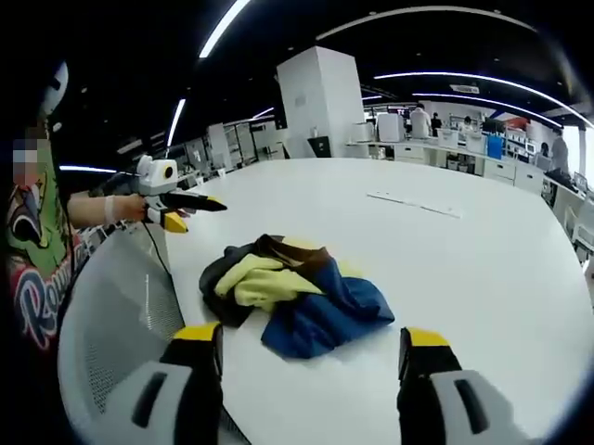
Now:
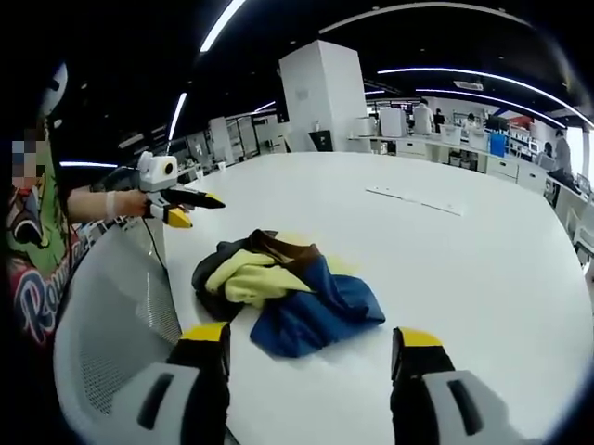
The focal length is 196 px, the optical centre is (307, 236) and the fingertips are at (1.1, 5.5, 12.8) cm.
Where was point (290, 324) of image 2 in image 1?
[303, 326]
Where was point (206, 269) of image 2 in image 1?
[214, 273]
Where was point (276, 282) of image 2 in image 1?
[286, 285]
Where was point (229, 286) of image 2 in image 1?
[239, 289]
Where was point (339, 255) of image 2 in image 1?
[346, 258]
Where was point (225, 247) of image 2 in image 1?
[232, 252]
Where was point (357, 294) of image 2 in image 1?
[366, 294]
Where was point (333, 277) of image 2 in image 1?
[344, 279]
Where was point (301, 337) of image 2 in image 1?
[315, 338]
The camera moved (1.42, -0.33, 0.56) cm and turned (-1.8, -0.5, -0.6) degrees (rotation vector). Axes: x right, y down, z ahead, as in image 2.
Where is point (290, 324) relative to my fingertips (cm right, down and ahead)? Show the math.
In image 1: (303, 326)
Lens distortion: too large to triangulate
Depth by eye ≈ 19.0 cm
Right of the camera ≈ -1.8 cm
Down from the camera ≈ 9.3 cm
From the fingertips = (right, down, depth) - fingertips = (-1.8, 9.3, 19.0) - (1.1, 5.5, 12.8) = (-2.9, 3.8, 6.2) cm
Is that point where the fingertips would close? no
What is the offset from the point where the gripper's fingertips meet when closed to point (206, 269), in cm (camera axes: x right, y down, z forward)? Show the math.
In image 1: (214, 273)
Lens distortion: too large to triangulate
Depth by eye ≈ 25.2 cm
Right of the camera ≈ -14.5 cm
Down from the camera ≈ 4.7 cm
From the fingertips = (right, down, depth) - fingertips = (-14.5, 4.7, 25.2) - (1.1, 5.5, 12.8) = (-15.6, -0.8, 12.4) cm
Is that point where the fingertips would close? no
